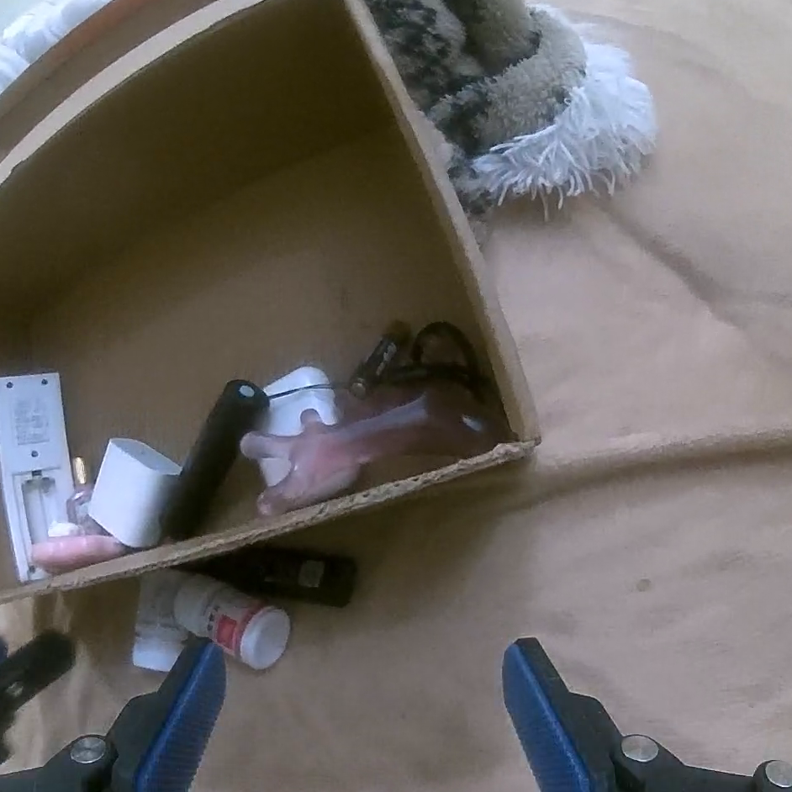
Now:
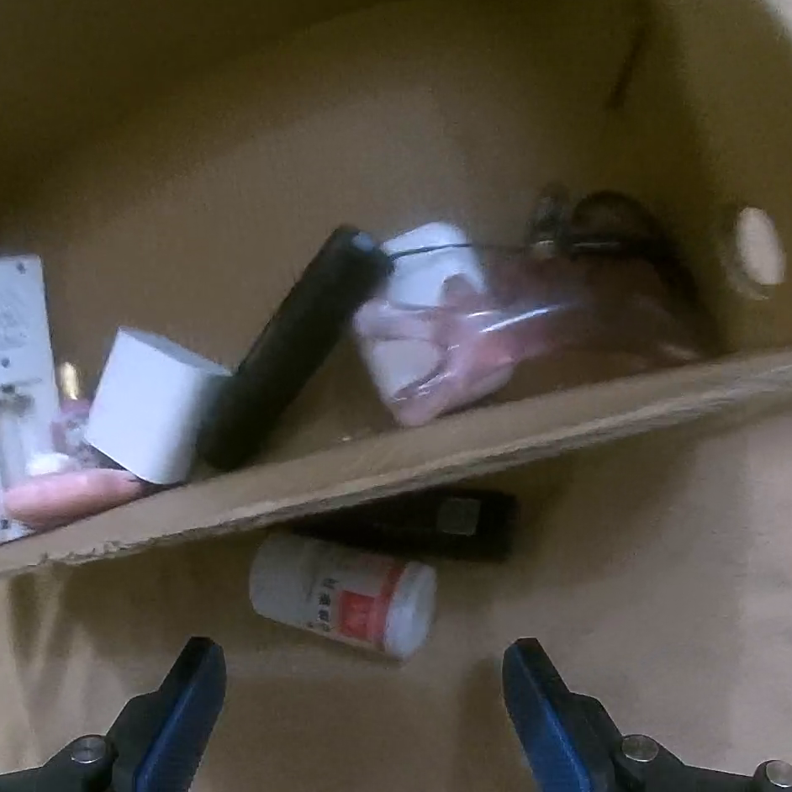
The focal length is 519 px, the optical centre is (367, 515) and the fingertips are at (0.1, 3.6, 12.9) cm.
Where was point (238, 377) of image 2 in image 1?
[182, 476]
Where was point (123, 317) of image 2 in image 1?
[115, 421]
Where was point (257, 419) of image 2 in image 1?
[195, 506]
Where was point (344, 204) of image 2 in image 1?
[260, 337]
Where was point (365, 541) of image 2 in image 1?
[254, 588]
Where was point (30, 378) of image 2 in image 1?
[52, 466]
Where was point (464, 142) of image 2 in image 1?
[341, 289]
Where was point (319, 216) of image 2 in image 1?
[244, 346]
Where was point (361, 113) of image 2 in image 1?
[271, 269]
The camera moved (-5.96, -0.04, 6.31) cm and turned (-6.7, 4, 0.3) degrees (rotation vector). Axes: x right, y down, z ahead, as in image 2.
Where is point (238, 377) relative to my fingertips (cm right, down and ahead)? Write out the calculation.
Match in image 1: (182, 476)
Lens distortion: too large to triangulate
Estimated depth ≈ 14.6 cm
Right of the camera ≈ -3.8 cm
Down from the camera ≈ -4.1 cm
From the fingertips = (right, down, depth) - fingertips = (-3.8, -4.1, 14.6) - (0.1, 3.6, 12.9) = (-3.9, -7.7, 1.7) cm
Between the fingers? no
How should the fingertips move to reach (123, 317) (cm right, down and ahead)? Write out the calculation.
Match in image 1: (115, 421)
Lens distortion: large, but it mostly cancels out here
With the camera's turn undone = (115, 421) rotated by (6.7, -4, -0.3) degrees = (60, 353)
Shift in x = 60 - 123 = -63 px
Pixels from centre = 60 - 367 = -307 px
Depth = (focal length × move right - pixels from centre × move ahead) / shift = (519 × (-5.96) - (-307) × 6.31) / (-63) = (-3093.24 - (-1937.17)) / (-63) = -1156.07 / (-63) = 18.4 cm
Right of the camera ≈ -10.0 cm
Down from the camera ≈ -8.1 cm
From the fingertips = (right, down, depth) - fingertips = (-10.0, -8.1, 18.4) - (0.1, 3.6, 12.9) = (-10.1, -11.7, 5.5) cm
Between the fingers? no
